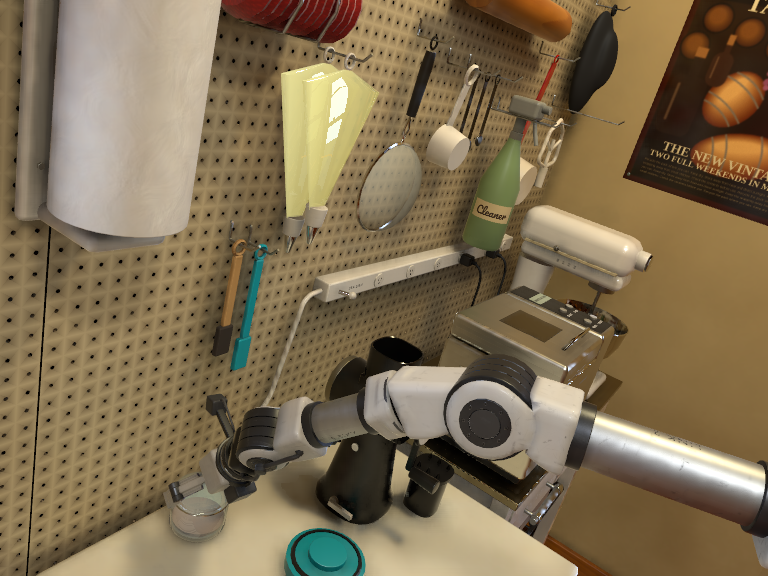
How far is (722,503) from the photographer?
1.951ft

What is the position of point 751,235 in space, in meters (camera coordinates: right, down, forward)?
(0.974, -0.139, 1.660)

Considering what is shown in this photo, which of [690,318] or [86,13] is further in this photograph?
[690,318]

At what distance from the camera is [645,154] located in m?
1.770

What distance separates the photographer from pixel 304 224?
103.3 cm

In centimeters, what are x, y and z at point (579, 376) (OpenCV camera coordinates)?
(39.0, 17.7, 125.0)

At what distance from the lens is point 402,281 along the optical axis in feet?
4.630

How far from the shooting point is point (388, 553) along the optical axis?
1.028 m

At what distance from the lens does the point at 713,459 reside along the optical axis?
60.6cm

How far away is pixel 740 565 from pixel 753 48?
4.695 ft

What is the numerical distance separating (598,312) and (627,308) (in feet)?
0.410

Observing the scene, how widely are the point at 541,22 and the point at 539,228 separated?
583 mm

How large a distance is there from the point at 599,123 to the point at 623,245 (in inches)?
17.48

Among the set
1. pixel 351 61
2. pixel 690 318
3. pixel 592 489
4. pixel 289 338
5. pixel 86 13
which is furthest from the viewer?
pixel 592 489

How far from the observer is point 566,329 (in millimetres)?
1302

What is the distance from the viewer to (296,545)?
37.69 inches

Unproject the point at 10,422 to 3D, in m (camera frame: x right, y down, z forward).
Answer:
(-0.438, 0.158, 0.734)

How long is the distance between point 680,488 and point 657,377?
1.355 metres

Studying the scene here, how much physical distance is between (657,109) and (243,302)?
1333mm

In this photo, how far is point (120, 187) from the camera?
22.13 inches

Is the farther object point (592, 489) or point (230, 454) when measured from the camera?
point (592, 489)

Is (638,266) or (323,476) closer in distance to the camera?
(323,476)

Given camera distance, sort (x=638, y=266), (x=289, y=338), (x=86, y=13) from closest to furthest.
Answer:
(x=86, y=13) < (x=289, y=338) < (x=638, y=266)
